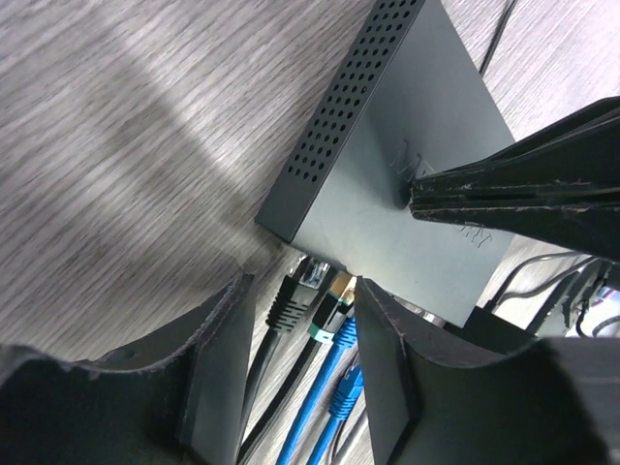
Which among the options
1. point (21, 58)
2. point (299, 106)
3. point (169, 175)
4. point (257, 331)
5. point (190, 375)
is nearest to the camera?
point (190, 375)

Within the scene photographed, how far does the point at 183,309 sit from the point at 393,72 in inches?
4.40

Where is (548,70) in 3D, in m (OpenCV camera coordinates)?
(0.155, -0.107, 0.244)

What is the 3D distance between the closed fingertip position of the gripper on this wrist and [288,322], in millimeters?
17

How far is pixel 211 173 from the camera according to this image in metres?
0.127

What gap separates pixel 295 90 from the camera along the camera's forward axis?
0.136m

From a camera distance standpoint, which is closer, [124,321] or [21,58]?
[21,58]

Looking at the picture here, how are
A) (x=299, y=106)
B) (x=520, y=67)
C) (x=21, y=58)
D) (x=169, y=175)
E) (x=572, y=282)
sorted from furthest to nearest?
(x=572, y=282), (x=520, y=67), (x=299, y=106), (x=169, y=175), (x=21, y=58)

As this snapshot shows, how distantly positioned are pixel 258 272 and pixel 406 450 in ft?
0.307

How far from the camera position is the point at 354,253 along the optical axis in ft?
0.484

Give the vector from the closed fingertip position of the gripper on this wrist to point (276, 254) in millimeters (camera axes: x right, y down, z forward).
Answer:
(-11, -10, 8)

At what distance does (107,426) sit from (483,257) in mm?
212

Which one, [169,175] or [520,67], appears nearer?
[169,175]

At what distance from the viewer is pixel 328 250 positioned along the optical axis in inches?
5.44

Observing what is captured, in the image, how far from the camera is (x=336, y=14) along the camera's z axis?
0.135 m

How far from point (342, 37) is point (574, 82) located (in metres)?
0.231

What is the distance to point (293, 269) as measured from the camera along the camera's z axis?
0.158m

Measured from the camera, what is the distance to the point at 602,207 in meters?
0.097

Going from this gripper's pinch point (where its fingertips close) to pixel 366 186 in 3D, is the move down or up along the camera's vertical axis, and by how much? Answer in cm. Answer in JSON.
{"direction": "up", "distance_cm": 3.6}

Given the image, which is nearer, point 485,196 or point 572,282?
point 485,196

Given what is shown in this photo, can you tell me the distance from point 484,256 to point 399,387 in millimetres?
167

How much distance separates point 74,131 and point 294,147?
0.072m

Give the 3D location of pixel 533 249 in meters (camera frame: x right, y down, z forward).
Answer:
(0.201, 0.013, 0.341)

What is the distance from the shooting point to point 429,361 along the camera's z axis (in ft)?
0.210

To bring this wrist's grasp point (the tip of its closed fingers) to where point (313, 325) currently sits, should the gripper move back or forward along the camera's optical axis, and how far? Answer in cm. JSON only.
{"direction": "forward", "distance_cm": 2.1}

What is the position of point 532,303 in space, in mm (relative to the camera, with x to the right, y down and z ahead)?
(235, 73, 401)

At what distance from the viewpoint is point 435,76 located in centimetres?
14.0
